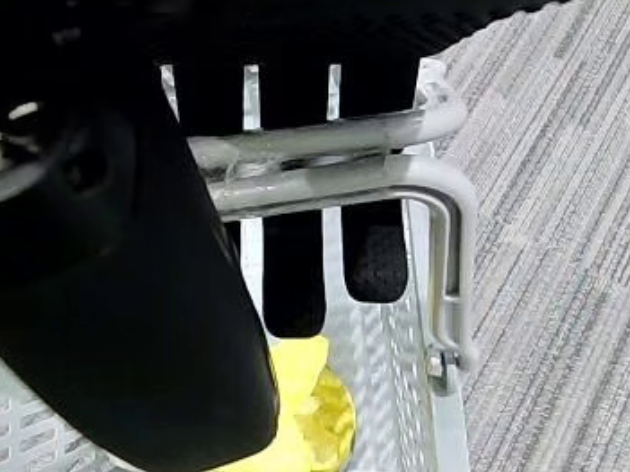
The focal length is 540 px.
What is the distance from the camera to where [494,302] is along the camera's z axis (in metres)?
0.688

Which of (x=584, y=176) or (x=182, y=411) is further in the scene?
(x=584, y=176)

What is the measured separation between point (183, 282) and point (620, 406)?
0.699 meters

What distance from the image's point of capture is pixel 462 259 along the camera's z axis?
0.458ft

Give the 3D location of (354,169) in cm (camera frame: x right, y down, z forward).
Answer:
(0.7, -1.2, 10.1)

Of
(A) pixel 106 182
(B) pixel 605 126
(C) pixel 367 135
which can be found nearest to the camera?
(A) pixel 106 182

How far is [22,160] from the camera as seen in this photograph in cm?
4.8

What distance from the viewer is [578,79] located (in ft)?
2.786

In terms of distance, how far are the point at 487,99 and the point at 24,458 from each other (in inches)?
29.35

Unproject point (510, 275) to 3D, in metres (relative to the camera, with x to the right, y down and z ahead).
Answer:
(0.239, 0.048, 0.705)

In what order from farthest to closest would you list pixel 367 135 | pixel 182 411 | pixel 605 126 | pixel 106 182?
pixel 605 126 → pixel 367 135 → pixel 182 411 → pixel 106 182

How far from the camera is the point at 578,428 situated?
2.068 ft

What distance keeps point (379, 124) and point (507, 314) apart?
631 mm

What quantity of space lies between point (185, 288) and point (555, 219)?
0.752 meters

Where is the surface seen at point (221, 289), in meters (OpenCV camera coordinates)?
(-0.013, 0.007, 0.072)

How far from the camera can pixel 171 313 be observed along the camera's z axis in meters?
0.065

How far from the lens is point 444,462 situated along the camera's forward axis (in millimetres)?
239

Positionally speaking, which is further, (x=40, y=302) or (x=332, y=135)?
(x=332, y=135)

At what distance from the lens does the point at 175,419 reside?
77mm

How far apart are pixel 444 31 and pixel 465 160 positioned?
2.422 ft

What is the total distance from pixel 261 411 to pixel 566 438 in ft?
2.068

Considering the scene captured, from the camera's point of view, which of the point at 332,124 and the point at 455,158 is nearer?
the point at 332,124

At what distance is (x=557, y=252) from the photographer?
72.3 cm
